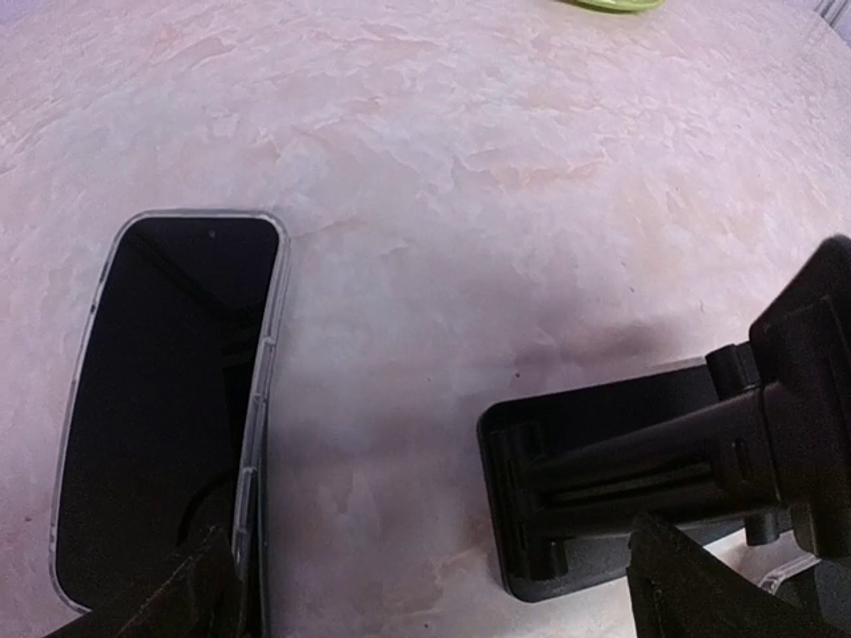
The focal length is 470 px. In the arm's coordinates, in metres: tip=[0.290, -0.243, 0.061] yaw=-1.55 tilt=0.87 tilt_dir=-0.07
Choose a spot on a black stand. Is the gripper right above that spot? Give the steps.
Black stand: at (739, 437)
Where the gripper would land: (416, 539)
Offset right in the picture ≈ 0.068 m
Offset up in the picture ≈ 0.018 m
Picture right, in the arm's axes = (cos(yaw), sin(yaw)) = (cos(-1.55), sin(-1.55)) = (0.021, -1.000)
Picture up, in the arm's axes = (-sin(yaw), cos(yaw)) = (1.000, 0.021)
Move = offset right × picture right + offset up × picture up = 0.068 × (0.021, -1.000) + 0.018 × (1.000, 0.021) = (0.019, -0.068) m
New position = tip + move = (0.290, -0.243) + (0.019, -0.068) = (0.309, -0.311) m
Length of the move = √(0.019² + (-0.068)²) = 0.071 m
Lined up (within 0.02 m)? 0.071 ≥ 0.02, so no
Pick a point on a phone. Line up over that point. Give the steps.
Phone: at (164, 439)
Where the gripper would land: (416, 539)
Offset right in the picture ≈ -0.081 m
Offset up in the picture ≈ 0.028 m
Picture right, in the arm's axes = (cos(yaw), sin(yaw)) = (cos(-1.55), sin(-1.55)) = (0.021, -1.000)
Picture up, in the arm's axes = (-sin(yaw), cos(yaw)) = (1.000, 0.021)
Move = offset right × picture right + offset up × picture up = -0.081 × (0.021, -1.000) + 0.028 × (1.000, 0.021) = (0.026, 0.082) m
New position = tip + move = (0.290, -0.243) + (0.026, 0.082) = (0.316, -0.161) m
Length of the move = √(0.026² + 0.082²) = 0.086 m
Lined up before moving (within 0.02 m)? 0.086 ≥ 0.02, so no
